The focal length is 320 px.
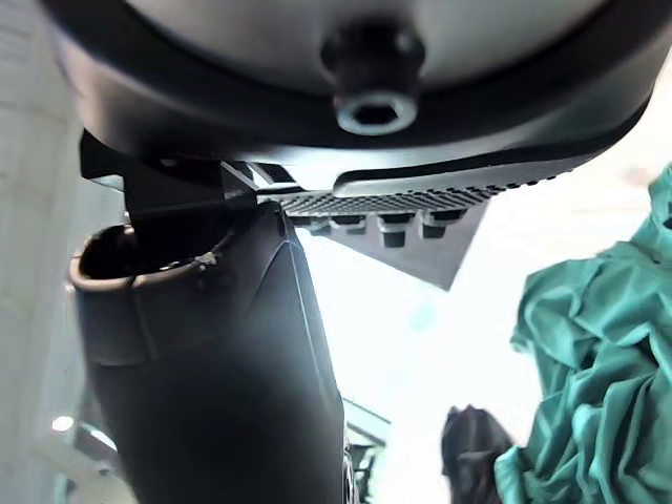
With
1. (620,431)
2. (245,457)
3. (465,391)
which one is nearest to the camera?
(245,457)

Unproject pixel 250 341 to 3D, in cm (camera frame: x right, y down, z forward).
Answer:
(-1.8, 1.6, 6.1)

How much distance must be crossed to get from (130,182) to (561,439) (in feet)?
1.06

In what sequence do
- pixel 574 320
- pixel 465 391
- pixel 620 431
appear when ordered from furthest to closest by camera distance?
pixel 465 391, pixel 574 320, pixel 620 431

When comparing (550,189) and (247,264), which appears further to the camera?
(550,189)

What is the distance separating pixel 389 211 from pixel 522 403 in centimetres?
38.7

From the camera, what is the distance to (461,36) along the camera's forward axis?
0.142 ft

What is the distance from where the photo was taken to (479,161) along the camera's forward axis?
0.06 m

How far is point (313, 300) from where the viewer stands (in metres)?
0.08

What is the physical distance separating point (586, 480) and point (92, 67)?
0.31 m

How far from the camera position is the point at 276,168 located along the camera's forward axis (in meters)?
0.07

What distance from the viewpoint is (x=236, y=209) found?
65mm

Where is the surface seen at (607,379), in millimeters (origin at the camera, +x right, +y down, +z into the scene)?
(193, 90, 230)

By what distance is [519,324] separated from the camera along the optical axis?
44.0 cm

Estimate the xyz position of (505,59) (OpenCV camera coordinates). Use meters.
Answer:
(0.024, -0.029, 0.047)

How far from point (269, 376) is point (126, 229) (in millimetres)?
43

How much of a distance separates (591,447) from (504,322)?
316 mm

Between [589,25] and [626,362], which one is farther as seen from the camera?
[626,362]

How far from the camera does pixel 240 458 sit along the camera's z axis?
0.07 metres

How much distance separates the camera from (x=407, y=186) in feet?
0.25

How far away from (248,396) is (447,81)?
0.218 feet

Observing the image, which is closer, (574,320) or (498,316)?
(574,320)

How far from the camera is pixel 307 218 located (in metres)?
0.10
